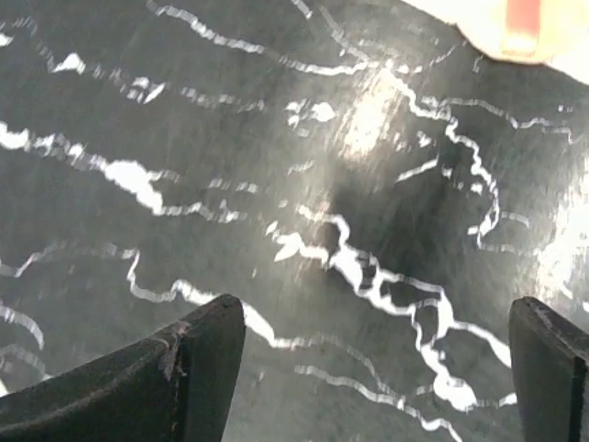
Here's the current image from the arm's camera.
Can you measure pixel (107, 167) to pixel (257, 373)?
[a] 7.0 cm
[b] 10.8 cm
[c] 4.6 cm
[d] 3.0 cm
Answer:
[b] 10.8 cm
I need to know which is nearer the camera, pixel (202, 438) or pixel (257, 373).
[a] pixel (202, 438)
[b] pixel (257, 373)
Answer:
[a] pixel (202, 438)
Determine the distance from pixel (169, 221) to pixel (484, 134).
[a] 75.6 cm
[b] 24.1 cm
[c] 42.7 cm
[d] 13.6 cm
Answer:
[d] 13.6 cm
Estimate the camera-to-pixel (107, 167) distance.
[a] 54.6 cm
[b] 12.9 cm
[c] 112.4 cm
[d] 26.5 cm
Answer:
[d] 26.5 cm
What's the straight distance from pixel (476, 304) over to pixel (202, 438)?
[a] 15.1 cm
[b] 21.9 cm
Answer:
[a] 15.1 cm
